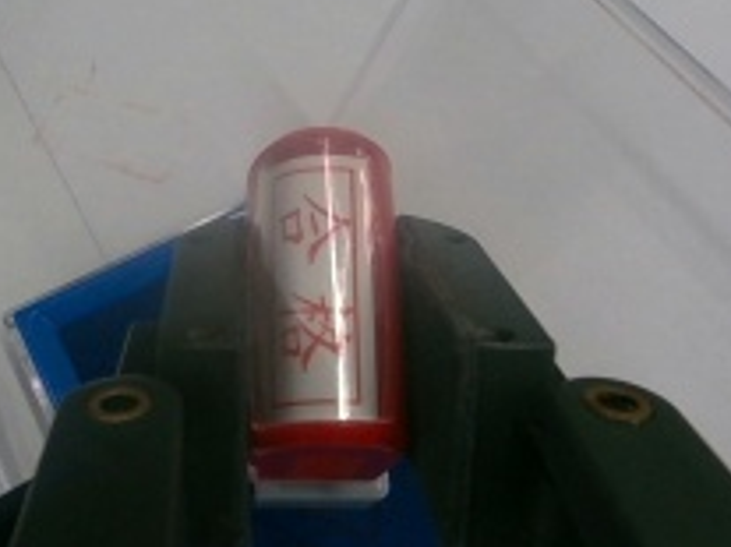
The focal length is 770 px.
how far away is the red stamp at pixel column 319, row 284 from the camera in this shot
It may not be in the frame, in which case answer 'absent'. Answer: around 10cm
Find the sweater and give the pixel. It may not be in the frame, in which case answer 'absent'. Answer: absent
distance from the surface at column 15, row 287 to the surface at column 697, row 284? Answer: around 18cm
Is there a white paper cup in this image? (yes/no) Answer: no
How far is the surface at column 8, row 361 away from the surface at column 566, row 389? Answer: around 15cm
